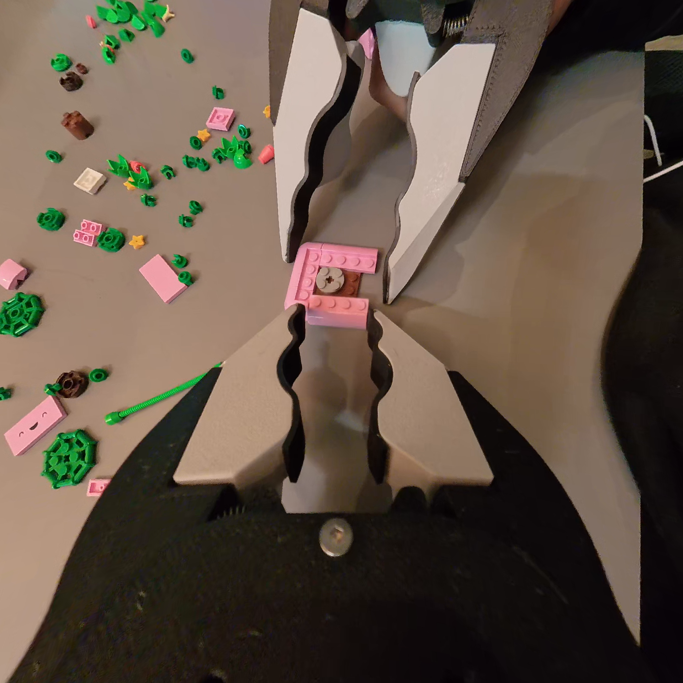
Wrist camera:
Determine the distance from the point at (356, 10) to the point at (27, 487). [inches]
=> About 10.7 in, straight-line.
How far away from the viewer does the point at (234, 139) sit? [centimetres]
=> It's roughly 19.4 cm from the lens.
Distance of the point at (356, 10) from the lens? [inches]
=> 4.1 in from the camera.
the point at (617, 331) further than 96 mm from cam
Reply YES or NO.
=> YES
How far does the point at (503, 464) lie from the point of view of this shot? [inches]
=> 2.6 in.
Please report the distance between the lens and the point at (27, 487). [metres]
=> I'd say 0.155 m.
